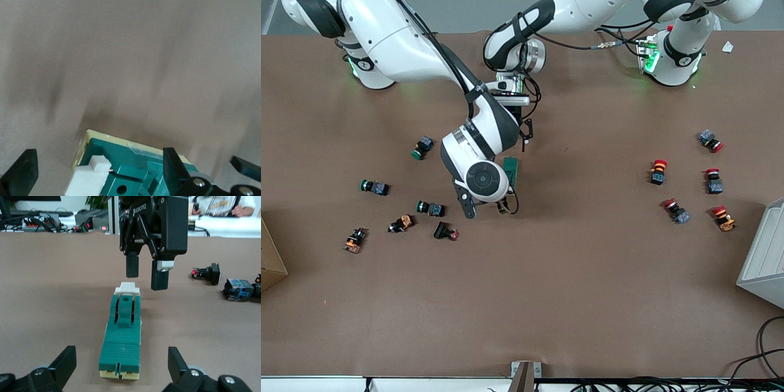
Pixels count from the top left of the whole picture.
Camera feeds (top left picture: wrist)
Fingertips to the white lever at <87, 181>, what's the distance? 2.3 centimeters
